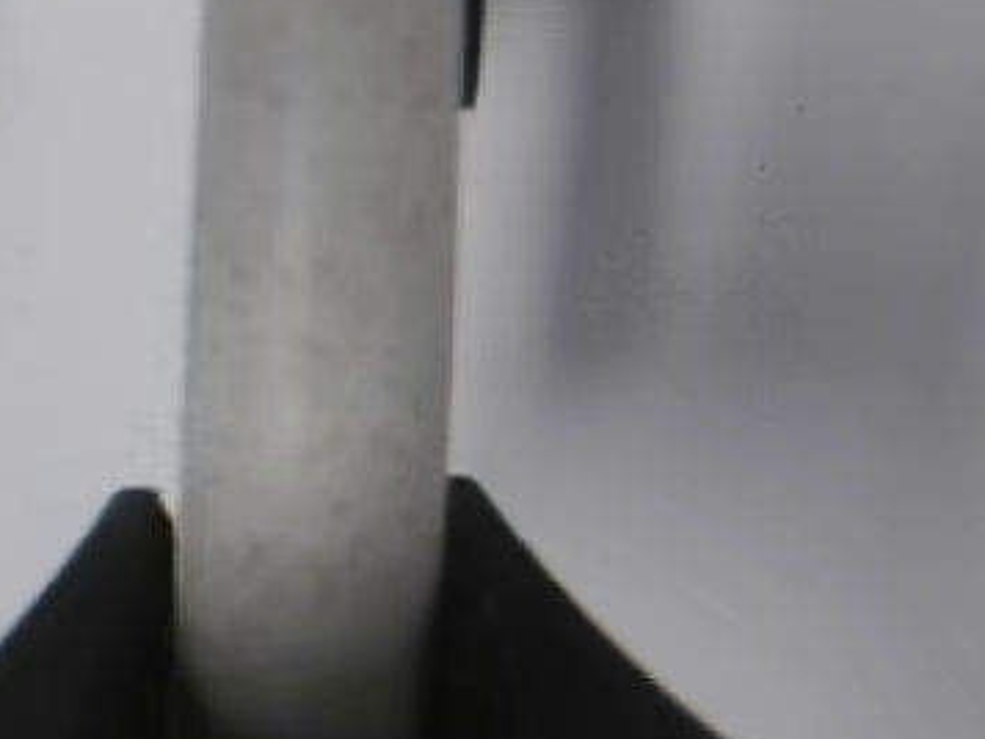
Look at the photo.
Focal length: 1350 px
How much should the claw move across and up or down to aim at the pale grey handle located at 324,255?
Options: right: 0.2 centimetres, up: 4.1 centimetres | right: 0.2 centimetres, down: 4.1 centimetres
right: 0.2 centimetres, up: 4.1 centimetres
